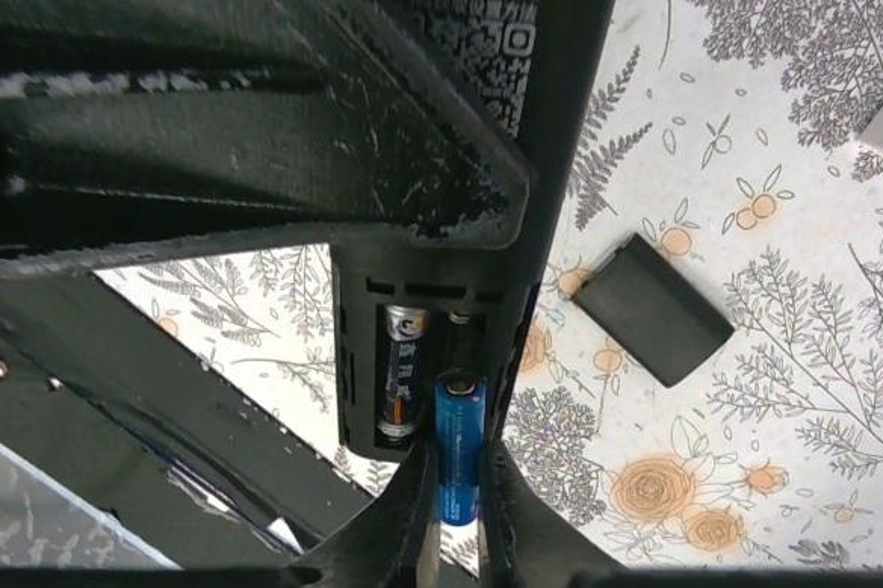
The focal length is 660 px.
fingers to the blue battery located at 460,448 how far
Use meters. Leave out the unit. 0.018
